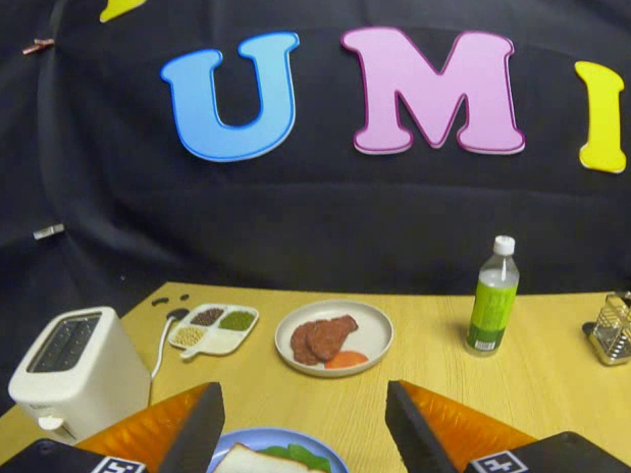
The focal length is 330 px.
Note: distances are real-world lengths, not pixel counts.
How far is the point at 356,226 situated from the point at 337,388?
1.268 feet

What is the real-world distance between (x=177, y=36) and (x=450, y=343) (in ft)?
3.135

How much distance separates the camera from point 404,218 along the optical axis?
67.3 centimetres

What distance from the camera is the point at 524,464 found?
5.6 centimetres

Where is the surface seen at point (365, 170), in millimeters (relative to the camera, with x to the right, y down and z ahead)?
(100, -152, 654)

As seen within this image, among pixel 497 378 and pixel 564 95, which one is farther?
pixel 564 95

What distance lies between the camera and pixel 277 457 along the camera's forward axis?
0.950ft

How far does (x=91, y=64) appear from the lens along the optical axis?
686mm

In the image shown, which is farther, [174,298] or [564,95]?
[174,298]

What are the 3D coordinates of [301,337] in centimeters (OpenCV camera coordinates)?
(-2.4, 19.6, 54.1)

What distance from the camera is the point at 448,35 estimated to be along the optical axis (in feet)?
1.683

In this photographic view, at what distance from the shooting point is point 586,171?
53.8 cm

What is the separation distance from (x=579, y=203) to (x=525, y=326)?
1.133 ft

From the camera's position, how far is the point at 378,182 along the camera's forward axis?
0.658 meters

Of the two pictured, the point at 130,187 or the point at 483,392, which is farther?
the point at 130,187

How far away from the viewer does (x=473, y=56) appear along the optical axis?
51.6 cm

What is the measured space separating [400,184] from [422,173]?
0.052 metres
